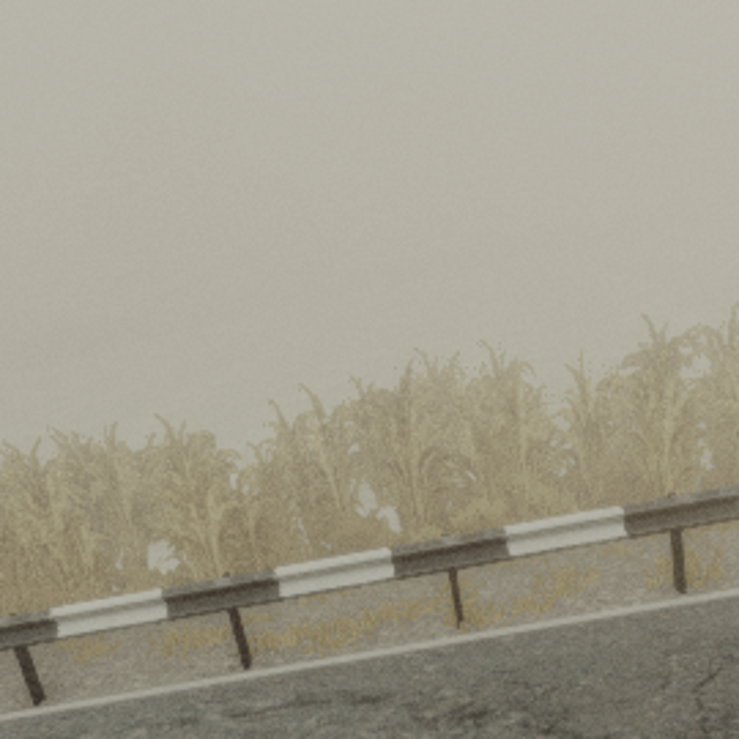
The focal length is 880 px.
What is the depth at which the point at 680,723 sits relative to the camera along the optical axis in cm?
525

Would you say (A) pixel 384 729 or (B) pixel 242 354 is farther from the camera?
(B) pixel 242 354

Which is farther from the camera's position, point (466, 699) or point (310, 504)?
point (310, 504)

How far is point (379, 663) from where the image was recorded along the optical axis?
7051 millimetres

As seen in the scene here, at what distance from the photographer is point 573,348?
25.3 metres

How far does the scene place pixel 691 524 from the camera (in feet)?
23.9

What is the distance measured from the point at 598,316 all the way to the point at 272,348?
18.1 meters

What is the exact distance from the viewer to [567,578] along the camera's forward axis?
837 cm

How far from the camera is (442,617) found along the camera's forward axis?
26.7 feet

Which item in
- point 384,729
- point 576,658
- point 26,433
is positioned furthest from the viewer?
point 26,433

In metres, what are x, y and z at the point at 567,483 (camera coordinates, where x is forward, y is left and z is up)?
(10.66, -2.43, -1.44)

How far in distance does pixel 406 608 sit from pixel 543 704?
8.99 ft

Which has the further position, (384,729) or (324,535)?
(324,535)

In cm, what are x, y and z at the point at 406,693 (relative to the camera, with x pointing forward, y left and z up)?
(637, -28, -250)

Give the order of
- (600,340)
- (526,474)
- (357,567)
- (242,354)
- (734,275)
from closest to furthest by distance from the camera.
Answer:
(357,567) < (526,474) < (600,340) < (734,275) < (242,354)

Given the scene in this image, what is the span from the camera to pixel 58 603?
899 centimetres

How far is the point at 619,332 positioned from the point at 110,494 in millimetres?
18933
